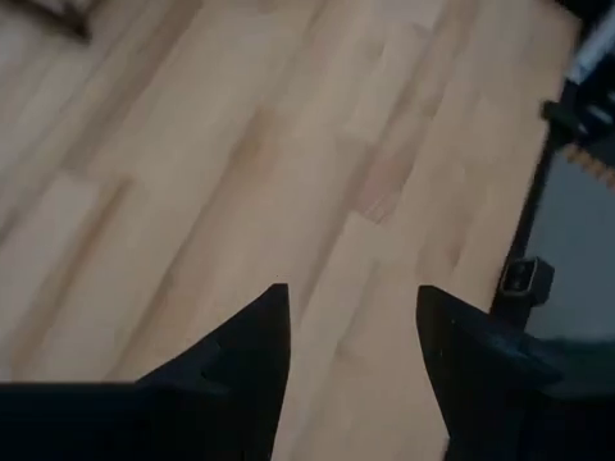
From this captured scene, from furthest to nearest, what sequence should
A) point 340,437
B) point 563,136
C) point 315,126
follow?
point 563,136 > point 315,126 > point 340,437

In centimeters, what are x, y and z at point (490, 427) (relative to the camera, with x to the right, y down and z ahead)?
(3.1, 3.4, 6.9)

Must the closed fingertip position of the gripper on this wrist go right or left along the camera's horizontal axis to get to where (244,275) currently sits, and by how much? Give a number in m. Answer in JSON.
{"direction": "left", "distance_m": 0.078}

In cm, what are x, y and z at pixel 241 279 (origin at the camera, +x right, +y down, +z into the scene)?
(-6.6, 5.0, 42.2)

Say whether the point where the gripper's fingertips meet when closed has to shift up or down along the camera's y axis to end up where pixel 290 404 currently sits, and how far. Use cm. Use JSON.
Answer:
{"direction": "down", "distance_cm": 15.3}

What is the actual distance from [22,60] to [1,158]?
102mm

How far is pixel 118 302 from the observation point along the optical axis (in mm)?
394

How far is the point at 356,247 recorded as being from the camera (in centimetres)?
45.4

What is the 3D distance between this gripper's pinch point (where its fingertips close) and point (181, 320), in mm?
331

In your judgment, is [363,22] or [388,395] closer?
[388,395]

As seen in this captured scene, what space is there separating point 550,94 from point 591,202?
124.7cm

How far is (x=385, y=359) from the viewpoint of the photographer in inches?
17.30

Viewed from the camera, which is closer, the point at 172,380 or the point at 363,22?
the point at 172,380

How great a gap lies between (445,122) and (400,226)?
150 mm

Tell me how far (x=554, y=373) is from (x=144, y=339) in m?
0.39

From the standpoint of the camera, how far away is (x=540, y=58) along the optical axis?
0.56m

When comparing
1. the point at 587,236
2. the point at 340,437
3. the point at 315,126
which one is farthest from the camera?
the point at 587,236

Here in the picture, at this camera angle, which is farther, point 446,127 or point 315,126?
point 446,127

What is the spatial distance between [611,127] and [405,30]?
19.01 inches

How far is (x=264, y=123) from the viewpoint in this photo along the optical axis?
18.03 inches

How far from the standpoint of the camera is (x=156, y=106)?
1.429 ft

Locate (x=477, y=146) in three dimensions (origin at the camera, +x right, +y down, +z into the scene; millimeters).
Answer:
(213, -105, 513)

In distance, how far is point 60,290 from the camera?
38.6 centimetres

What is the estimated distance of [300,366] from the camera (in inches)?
16.50

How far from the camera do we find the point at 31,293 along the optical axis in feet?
1.25

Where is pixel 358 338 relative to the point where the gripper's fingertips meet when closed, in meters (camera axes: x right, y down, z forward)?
(0.040, 0.095, 0.328)

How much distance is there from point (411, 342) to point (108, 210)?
0.34m
